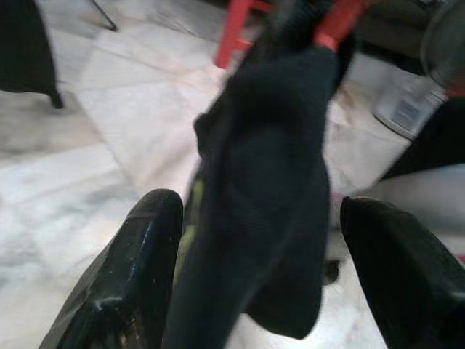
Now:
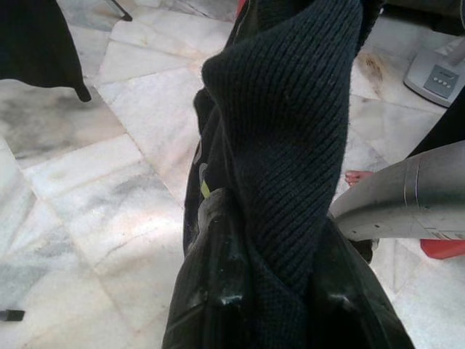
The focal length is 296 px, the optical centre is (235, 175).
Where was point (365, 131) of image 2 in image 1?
[337, 155]
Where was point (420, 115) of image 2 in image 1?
[386, 144]
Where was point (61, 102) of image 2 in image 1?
[35, 105]
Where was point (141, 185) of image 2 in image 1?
[116, 195]
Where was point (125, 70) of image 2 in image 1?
[106, 79]
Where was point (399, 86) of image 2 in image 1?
[369, 115]
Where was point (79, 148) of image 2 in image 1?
[52, 154]
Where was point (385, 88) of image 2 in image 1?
[356, 116]
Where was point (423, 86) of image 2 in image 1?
[390, 118]
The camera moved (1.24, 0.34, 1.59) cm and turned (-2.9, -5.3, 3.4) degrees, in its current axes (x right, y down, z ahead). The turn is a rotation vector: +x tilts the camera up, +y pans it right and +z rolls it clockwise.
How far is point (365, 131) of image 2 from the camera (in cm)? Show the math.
In image 1: (337, 155)
Lens distortion: small
With the camera's turn undone = (337, 155) rotated by (2.9, 5.3, -3.4) degrees = (367, 132)
Disparity in x = 367 − 365 = 2 px, too small to triangulate
Estimated depth ≈ 100.3 cm
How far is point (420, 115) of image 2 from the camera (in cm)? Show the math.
In image 1: (386, 144)
Lens distortion: small
With the camera's turn undone = (386, 144) rotated by (2.9, 5.3, -3.4) degrees = (421, 116)
Disparity in x = 421 − 420 = 1 px, too small to triangulate
Estimated depth ≈ 107.5 cm
